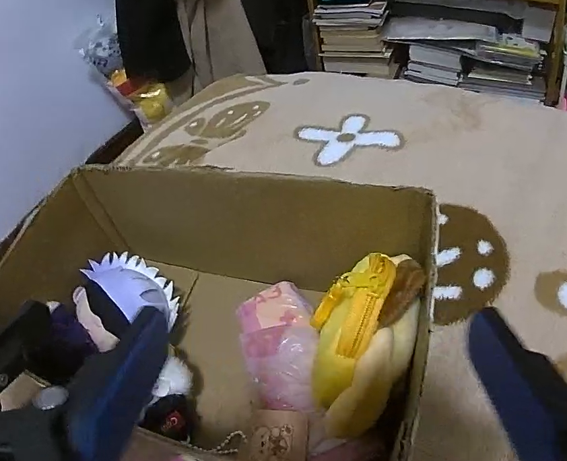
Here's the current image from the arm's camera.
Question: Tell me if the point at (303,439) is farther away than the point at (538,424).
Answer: yep

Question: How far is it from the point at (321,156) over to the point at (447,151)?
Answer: 12.6 centimeters

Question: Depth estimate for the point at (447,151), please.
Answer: 38.1 centimeters

